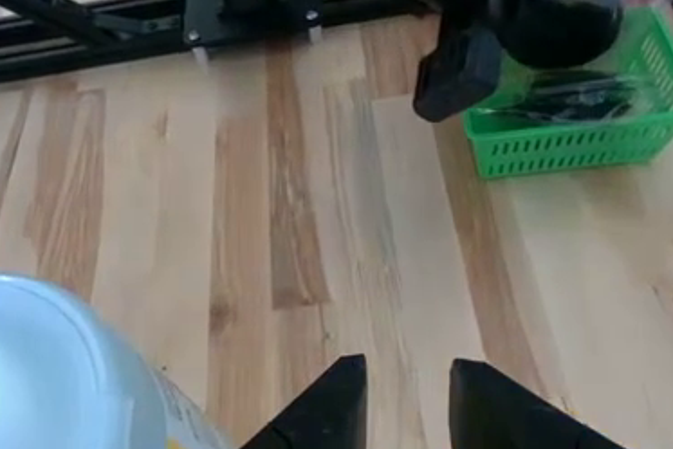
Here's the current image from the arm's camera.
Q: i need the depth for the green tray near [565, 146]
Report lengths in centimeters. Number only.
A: 39.6
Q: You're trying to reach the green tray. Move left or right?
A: right
